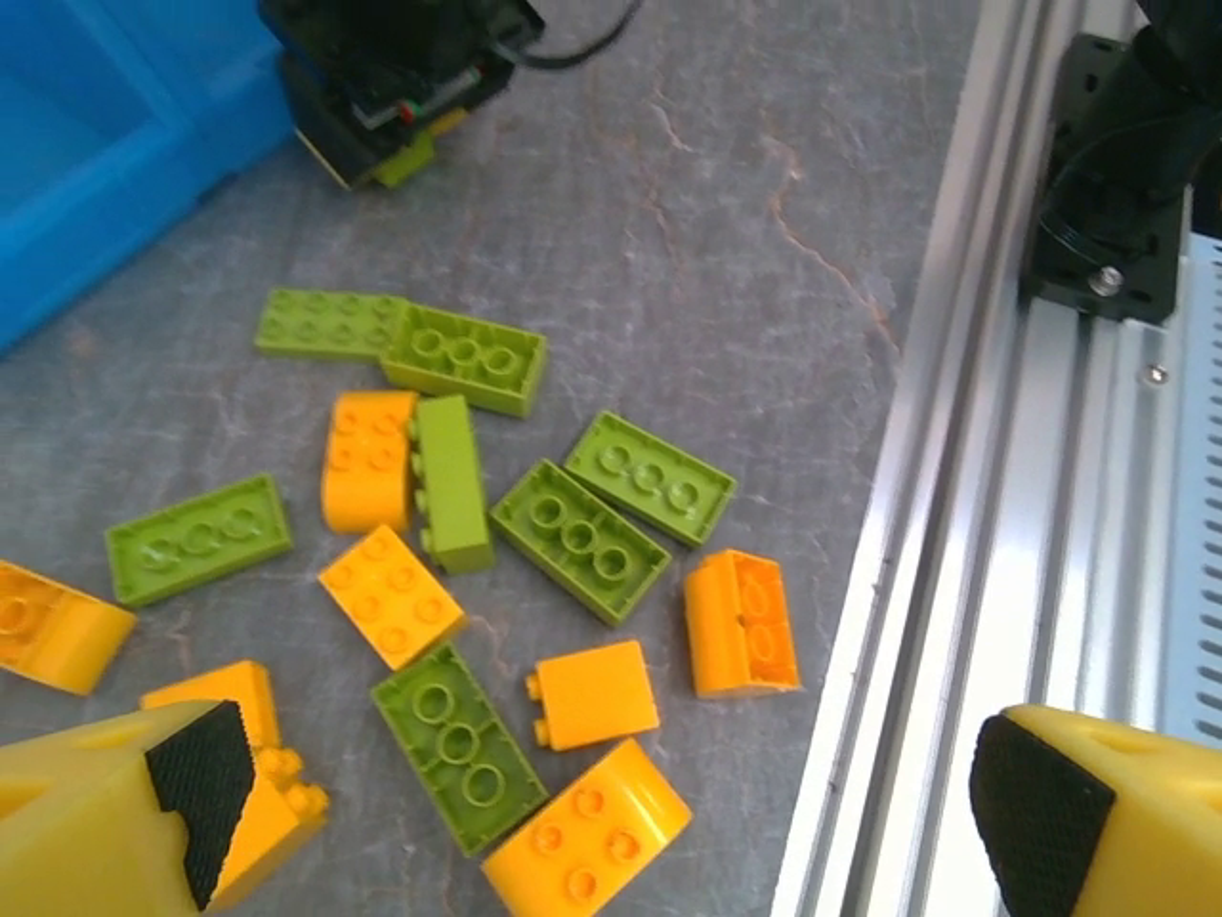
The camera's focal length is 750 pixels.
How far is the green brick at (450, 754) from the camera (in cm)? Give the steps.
Actual span ~ 3.2 cm
Edges: (418, 775), (501, 721)
Span in the image = sqrt((501 - 418)**2 + (775 - 721)**2) = 99 px
Depth = focal length * actual span / span in the image = 750 * 3.2 / 99 = 24.2 cm
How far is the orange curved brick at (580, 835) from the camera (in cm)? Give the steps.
Actual span ~ 3.2 cm
Edges: (551, 803), (625, 886)
Span in the image = sqrt((625 - 551)**2 + (886 - 803)**2) = 111 px
Depth = focal length * actual span / span in the image = 750 * 3.2 / 111 = 21.6 cm
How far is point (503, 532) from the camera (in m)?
0.295
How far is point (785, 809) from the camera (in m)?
0.266
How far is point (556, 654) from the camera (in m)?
0.287
